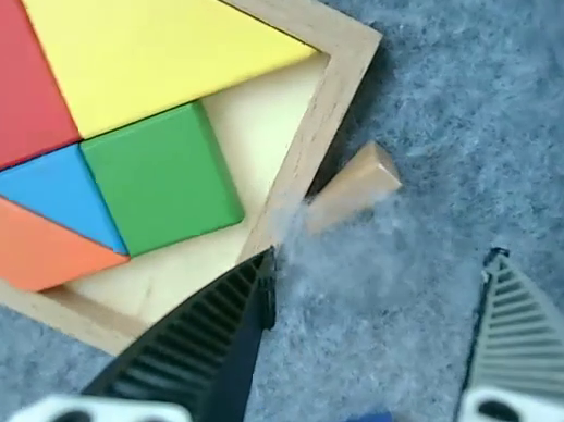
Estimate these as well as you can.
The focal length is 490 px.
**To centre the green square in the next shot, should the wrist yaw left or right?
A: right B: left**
B

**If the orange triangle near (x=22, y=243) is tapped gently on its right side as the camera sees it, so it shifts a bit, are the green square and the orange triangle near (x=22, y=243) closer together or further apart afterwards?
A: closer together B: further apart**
B

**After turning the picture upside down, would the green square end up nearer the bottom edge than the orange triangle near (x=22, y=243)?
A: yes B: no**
A

